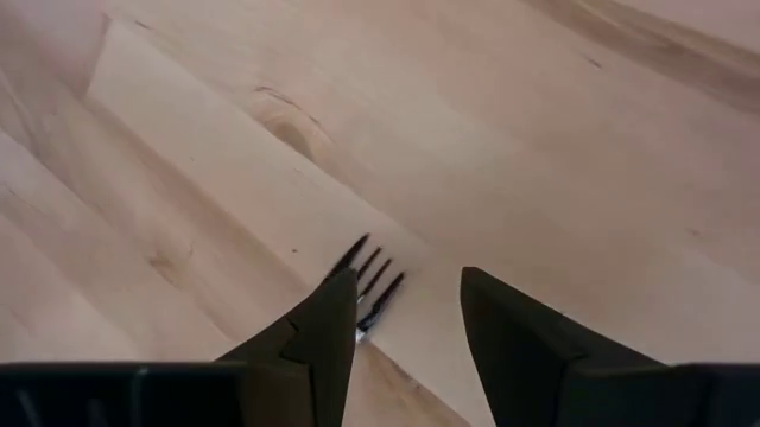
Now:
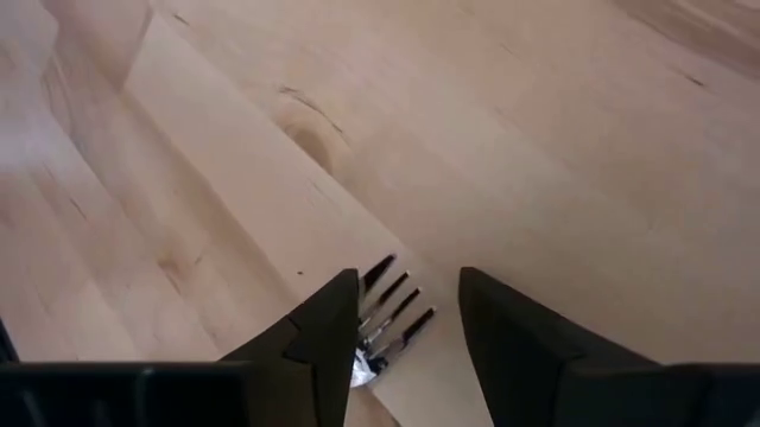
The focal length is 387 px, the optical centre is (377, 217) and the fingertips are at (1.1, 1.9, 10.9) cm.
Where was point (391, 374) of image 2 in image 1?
[381, 327]
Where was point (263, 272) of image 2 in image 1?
[257, 255]
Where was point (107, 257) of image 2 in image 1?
[89, 264]
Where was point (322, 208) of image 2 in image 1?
[309, 192]
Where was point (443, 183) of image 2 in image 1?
[415, 162]
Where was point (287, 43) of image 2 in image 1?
[257, 45]
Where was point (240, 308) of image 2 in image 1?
[238, 293]
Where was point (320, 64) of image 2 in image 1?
[291, 64]
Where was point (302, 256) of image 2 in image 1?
[295, 237]
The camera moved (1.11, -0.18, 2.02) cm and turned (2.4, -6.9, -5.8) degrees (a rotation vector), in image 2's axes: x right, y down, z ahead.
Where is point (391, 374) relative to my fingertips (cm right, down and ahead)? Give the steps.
Match in image 1: (381, 327)
Lens distortion: small
Corrected for the turn = (381, 327) rotated by (-2.4, 6.9, 5.8) degrees = (416, 348)
Parallax in y = 348 - 374 = -26 px
Pixels from centre = 348 - 217 = 131 px
Depth = (focal length · move down - pixels from centre · move ahead) / parallax = (387 · (-0.18) - 131 · 2.02) / (-26) = (-69.66 - 264.62) / (-26) = -334.28 / (-26) = 12.9 cm
Right of the camera = (x - centre x) · depth / focal length = (391 - 377) · 12.9 / 387 = 0.5 cm
Down from the camera = (y - centre y) · depth / focal length = (374 - 217) · 12.9 / 387 = 5.2 cm
From the fingertips = (right, down, depth) - fingertips = (0.5, 5.2, 12.9) - (1.1, 1.9, 10.9) = (-0.6, 3.3, 2.0) cm
Would the fingertips close on that exact spot? no
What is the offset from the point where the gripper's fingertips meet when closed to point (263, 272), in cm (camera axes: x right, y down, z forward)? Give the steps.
Match in image 1: (257, 255)
Lens distortion: small
Corrected for the turn = (257, 255) rotated by (-2.4, 6.9, 5.8) degrees = (302, 260)
Parallax in x = 302 - 263 = 39 px
Pixels from centre = 302 - 377 = -75 px
Depth = (focal length · move right - pixels from centre · move ahead) / parallax = (387 · 1.11 - (-75) · 2.02) / 39 = (429.57 - (-151.5)) / 39 = 581.07 / 39 = 14.9 cm
Right of the camera = (x - centre x) · depth / focal length = (263 - 377) · 14.9 / 387 = -4.4 cm
Down from the camera = (y - centre y) · depth / focal length = (272 - 217) · 14.9 / 387 = 2.1 cm
From the fingertips = (right, down, depth) - fingertips = (-4.4, 2.1, 14.9) - (1.1, 1.9, 10.9) = (-5.5, 0.2, 4.0) cm
Would the fingertips close on that exact spot? no
